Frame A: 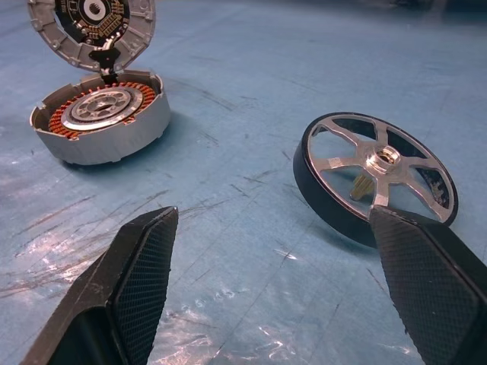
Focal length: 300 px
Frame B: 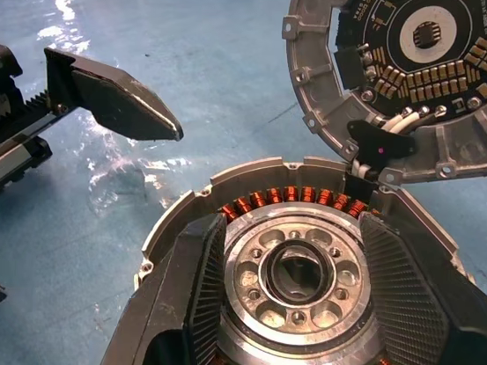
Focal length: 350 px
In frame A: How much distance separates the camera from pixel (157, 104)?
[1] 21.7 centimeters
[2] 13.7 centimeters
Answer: 1
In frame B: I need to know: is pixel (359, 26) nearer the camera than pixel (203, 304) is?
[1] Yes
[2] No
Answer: 2
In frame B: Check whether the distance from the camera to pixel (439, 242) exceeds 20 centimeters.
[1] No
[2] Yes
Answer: 1
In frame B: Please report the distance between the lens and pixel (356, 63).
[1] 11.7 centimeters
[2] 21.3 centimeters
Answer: 1
